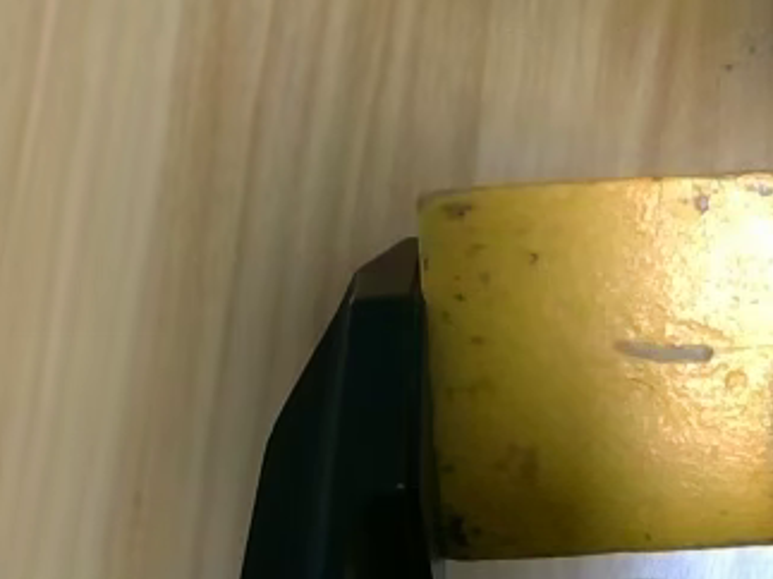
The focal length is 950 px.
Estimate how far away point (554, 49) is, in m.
0.250
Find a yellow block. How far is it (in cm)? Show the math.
Position in the image: (623, 324)
Opposite edges: (609, 183), (632, 548)
Span in the image = sqrt((632 - 609)^2 + (548 - 183)^2) = 366 px
Actual span ≈ 4.1 cm
Depth = focal length * actual span / span in the image = 950 * 4.1 / 366 = 10.6 cm
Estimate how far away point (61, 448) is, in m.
0.238
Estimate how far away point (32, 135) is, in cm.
25.4
